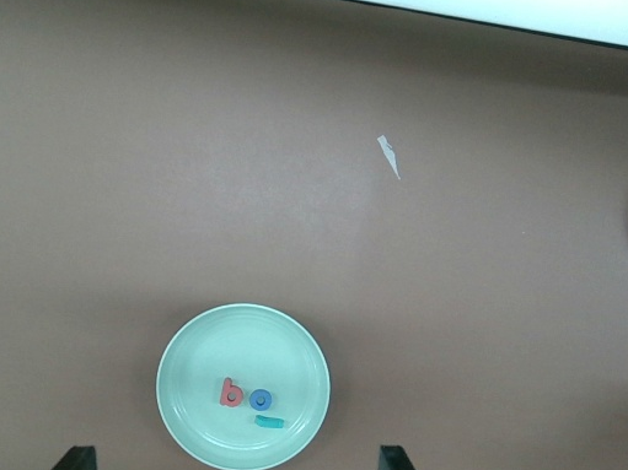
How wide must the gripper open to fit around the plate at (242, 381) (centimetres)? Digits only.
19.7
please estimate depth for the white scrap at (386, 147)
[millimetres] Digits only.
549
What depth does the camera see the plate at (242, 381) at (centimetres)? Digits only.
56.4
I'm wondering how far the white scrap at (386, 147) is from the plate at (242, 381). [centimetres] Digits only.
32.0
